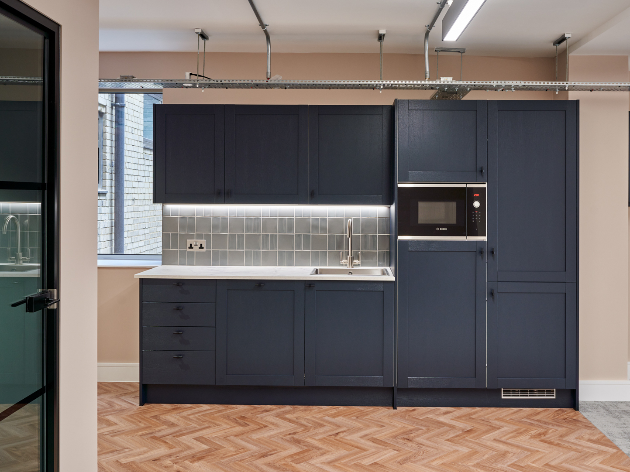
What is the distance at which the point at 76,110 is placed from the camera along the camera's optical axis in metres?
2.38

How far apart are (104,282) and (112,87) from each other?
1.73 m

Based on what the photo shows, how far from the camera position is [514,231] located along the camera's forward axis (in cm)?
372

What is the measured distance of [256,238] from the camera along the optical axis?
171 inches

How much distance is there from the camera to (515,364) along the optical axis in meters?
3.74

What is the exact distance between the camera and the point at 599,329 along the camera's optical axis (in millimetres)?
3988

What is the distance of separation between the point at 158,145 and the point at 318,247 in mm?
1621

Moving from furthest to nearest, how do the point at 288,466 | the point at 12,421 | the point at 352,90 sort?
1. the point at 352,90
2. the point at 288,466
3. the point at 12,421

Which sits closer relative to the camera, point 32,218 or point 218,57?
point 32,218

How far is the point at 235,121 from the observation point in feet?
13.1

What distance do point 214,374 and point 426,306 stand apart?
174 centimetres

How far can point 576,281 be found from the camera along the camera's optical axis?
373 cm

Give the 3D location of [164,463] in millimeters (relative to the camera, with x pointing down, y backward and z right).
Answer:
(1377, -3000, -914)

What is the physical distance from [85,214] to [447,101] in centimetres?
268

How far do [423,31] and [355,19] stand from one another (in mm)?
574

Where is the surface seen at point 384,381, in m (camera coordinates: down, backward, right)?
(1.12, -3.76, 0.54)

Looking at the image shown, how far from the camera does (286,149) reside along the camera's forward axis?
13.1ft

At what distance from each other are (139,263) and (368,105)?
2509 millimetres

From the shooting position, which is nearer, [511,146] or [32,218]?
[32,218]

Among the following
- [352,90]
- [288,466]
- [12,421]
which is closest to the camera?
[12,421]

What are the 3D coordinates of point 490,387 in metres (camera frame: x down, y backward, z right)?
(1.17, -3.75, 1.35)

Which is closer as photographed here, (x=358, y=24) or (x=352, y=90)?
(x=358, y=24)

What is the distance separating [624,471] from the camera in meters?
2.86
